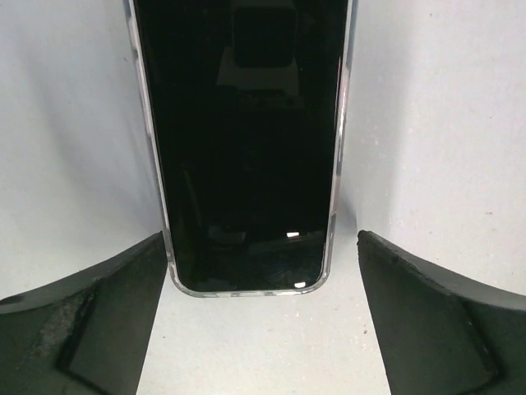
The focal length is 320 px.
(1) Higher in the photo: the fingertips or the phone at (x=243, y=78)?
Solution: the phone at (x=243, y=78)
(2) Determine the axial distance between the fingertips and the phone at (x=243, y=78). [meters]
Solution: 0.023 m
